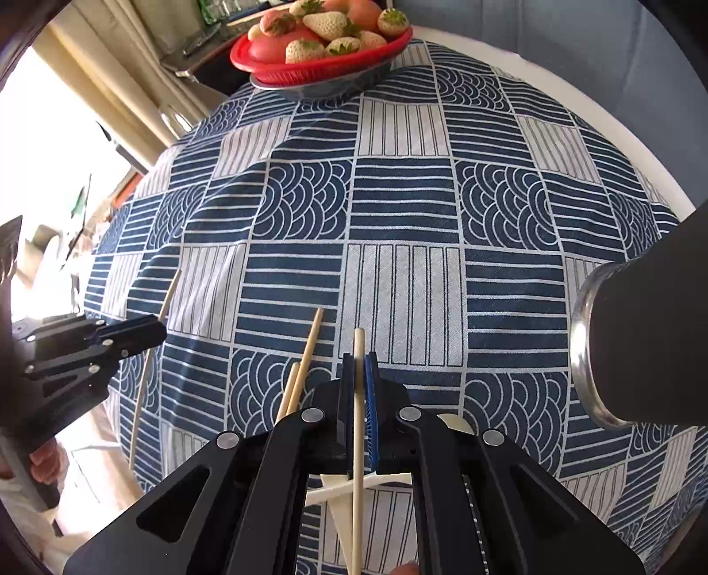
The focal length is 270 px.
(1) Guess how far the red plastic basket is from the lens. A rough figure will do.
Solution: 160 mm.
